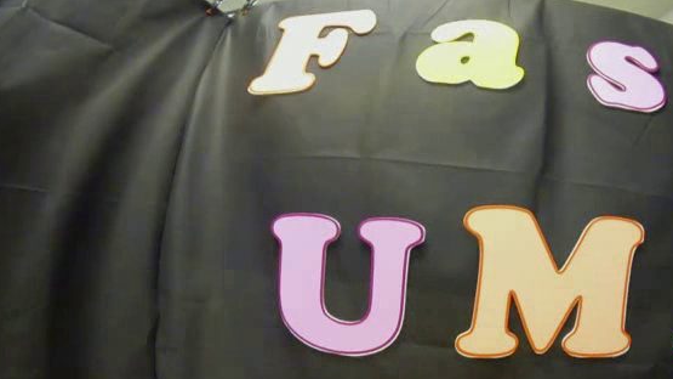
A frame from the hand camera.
pixel x=186, y=283 z distance from camera ... 78.7 cm.
depth at pixel x=285, y=61 ... 88.0 cm.
d(pixel x=496, y=23, pixel x=672, y=84) ... 43.1 cm.
deeper of pixel x=445, y=45 and pixel x=574, y=316 ... Pixel x=445, y=45.
measured depth of pixel x=672, y=84 ... 61.8 cm.
pixel x=572, y=29 distance from viewpoint ... 71.1 cm.
